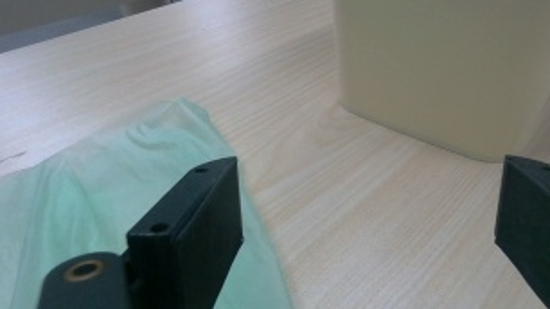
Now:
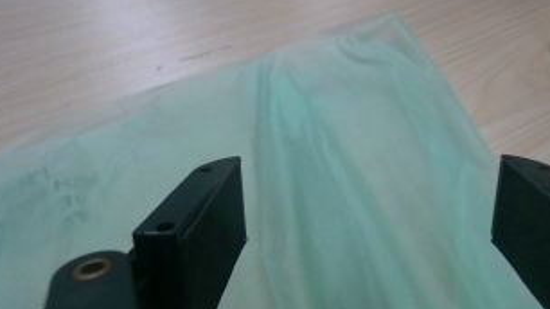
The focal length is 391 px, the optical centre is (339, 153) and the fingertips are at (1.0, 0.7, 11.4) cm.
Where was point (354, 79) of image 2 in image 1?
[141, 167]
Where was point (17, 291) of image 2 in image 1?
out of view
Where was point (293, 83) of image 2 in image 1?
[76, 182]
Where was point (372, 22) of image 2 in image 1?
[160, 108]
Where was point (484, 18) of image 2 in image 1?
[286, 85]
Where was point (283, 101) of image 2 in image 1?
[58, 203]
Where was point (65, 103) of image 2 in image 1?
out of view
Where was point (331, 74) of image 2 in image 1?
[119, 165]
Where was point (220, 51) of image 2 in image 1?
[11, 159]
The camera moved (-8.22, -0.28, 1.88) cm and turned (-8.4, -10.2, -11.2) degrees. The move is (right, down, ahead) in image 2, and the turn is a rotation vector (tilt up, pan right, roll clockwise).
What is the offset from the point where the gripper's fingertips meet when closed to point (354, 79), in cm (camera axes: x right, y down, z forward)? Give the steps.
In image 1: (141, 167)
Lens distortion: small
Corrected for the turn = (141, 167) rotated by (8.4, 10.2, 11.2) degrees = (226, 81)
Shift in x = 226 - 354 = -128 px
Pixels from centre = 226 - 339 = -113 px
Depth = (focal length * move right - pixels from centre * move ahead) / shift = (391 * (-8.22) - (-113) * 1.88) / (-128) = (-3214.02 - (-212.44)) / (-128) = -3001.58 / (-128) = 23.4 cm
Right of the camera = (x - centre x) * depth / focal length = (354 - 339) * 23.4 / 391 = 0.9 cm
Down from the camera = (y - centre y) * depth / focal length = (79 - 153) * 23.4 / 391 = -4.4 cm
From the fingertips = (right, down, depth) - fingertips = (0.9, -4.4, 23.4) - (1.0, 0.7, 11.4) = (-0.1, -5.1, 12.0) cm
Between the fingers? no
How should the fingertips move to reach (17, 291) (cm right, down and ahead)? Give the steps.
In image 1: out of view, so can't triangulate
Depth ~ 15.5 cm
Right of the camera ~ -12.9 cm
Down from the camera ~ 5.6 cm
From the fingertips = (right, down, depth) - fingertips = (-12.9, 5.6, 15.5) - (1.0, 0.7, 11.4) = (-13.9, 4.9, 4.1) cm
Between the fingers? no
